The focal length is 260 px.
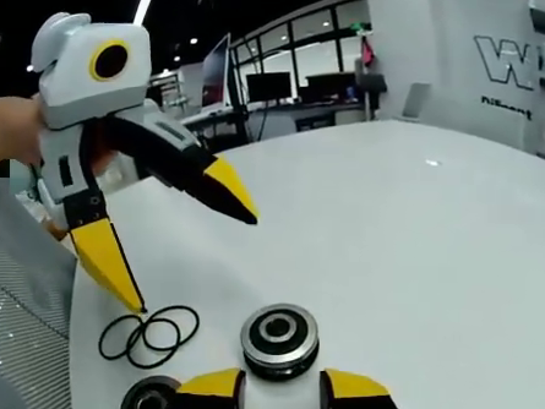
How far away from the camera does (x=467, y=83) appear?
164.3 cm

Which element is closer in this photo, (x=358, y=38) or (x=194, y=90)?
(x=358, y=38)

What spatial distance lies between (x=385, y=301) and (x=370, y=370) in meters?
0.055

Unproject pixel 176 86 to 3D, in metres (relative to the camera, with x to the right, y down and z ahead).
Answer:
(-1.830, -2.334, 4.422)

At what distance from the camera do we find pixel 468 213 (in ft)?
0.803

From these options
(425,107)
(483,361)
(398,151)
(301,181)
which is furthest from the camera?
(425,107)

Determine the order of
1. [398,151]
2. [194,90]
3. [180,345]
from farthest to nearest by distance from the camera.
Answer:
[194,90], [398,151], [180,345]

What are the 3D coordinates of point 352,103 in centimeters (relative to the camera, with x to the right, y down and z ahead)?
(76.2, -101.6, 234.0)

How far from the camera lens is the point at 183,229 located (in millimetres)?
292

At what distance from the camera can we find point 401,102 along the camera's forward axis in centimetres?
214.4

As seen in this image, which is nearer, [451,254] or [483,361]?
[483,361]

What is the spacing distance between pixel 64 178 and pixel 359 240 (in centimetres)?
23.2

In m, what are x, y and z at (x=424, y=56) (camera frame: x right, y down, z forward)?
(1.335, -1.412, 1.792)

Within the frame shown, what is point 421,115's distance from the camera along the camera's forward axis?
192.1cm

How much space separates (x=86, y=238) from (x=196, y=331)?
94 millimetres

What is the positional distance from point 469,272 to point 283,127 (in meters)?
2.116

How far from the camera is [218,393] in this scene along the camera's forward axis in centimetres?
7.4

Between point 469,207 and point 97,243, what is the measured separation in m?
0.366

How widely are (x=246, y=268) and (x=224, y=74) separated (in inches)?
27.27

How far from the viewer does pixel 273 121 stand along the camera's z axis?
2.164m

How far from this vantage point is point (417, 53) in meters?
1.825

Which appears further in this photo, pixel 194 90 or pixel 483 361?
pixel 194 90

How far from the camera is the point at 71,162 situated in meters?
0.117
